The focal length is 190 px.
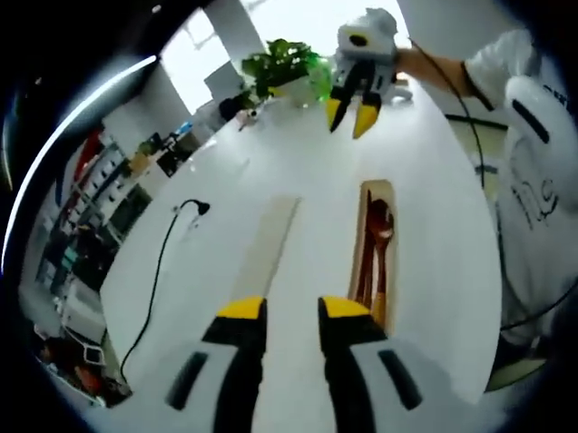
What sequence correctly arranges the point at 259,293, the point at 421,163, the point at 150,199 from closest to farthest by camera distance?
1. the point at 259,293
2. the point at 421,163
3. the point at 150,199

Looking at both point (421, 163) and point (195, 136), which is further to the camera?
point (195, 136)

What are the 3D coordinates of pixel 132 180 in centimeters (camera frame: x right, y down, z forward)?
(-229.2, -51.8, 202.2)

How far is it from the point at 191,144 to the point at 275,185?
9.445ft

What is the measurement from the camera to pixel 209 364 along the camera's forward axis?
4.6 centimetres

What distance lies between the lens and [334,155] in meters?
0.40

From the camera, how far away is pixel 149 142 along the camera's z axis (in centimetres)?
244.8

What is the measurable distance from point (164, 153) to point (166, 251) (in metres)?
2.63

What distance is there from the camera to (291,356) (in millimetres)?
178

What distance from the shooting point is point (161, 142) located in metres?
2.46

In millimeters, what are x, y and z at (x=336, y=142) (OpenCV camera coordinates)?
(115, -180, 432)

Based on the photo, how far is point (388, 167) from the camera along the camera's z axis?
309mm

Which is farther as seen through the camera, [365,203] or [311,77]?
[311,77]

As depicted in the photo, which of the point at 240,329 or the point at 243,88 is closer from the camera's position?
the point at 240,329

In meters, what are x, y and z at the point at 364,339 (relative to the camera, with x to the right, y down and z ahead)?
(0.029, 0.049, 0.059)

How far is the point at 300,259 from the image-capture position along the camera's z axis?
0.27 metres

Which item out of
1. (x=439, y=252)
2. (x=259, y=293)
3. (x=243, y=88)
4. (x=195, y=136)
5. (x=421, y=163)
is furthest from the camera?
(x=195, y=136)

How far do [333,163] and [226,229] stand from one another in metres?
0.26

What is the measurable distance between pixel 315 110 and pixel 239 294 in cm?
68.2

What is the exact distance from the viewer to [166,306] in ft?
0.98

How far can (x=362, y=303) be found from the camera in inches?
7.28

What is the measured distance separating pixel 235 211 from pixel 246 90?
65.1cm

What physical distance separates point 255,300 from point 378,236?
0.18m
